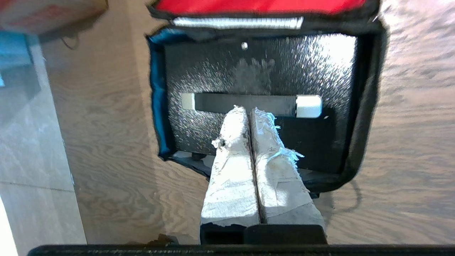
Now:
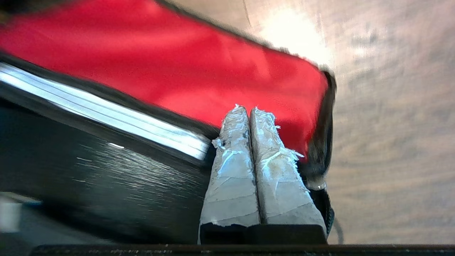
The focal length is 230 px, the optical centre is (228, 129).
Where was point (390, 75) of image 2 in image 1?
[395, 37]
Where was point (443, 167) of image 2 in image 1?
[420, 112]
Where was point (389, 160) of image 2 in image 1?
[379, 102]
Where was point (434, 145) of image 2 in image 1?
[417, 95]
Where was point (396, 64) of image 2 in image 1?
[402, 28]
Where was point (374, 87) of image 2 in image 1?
hidden
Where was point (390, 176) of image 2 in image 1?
[377, 115]
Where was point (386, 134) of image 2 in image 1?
[381, 83]
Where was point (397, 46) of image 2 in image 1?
[407, 12]
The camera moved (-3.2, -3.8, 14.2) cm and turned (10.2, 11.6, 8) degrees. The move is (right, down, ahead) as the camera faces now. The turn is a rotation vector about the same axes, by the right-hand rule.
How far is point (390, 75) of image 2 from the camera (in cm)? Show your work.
Same point in image 1: (395, 37)
Lens distortion: small
Without the rotation = (395, 37) rotated by (-10.2, -11.6, -8) degrees = (317, 73)
Parallax in x = 317 - 390 = -73 px
Pixels from centre = 317 - 228 = 89 px
Depth = (focal length * move right - pixels from centre * move ahead) / parallax = (230 * (-3.2) - 89 * 14.2) / (-73) = (-736 - 1263.8) / (-73) = -1999.8 / (-73) = 27.4 cm
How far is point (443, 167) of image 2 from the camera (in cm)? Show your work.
Same point in image 1: (420, 112)
Lens distortion: small
Without the rotation = (420, 112) rotated by (-10.2, -11.6, -8) degrees = (350, 132)
Parallax in x = 350 - 443 = -93 px
Pixels from centre = 350 - 228 = 122 px
Depth = (focal length * move right - pixels from centre * move ahead) / parallax = (230 * (-3.2) - 122 * 14.2) / (-93) = (-736 - 1732.4) / (-93) = -2468.4 / (-93) = 26.5 cm
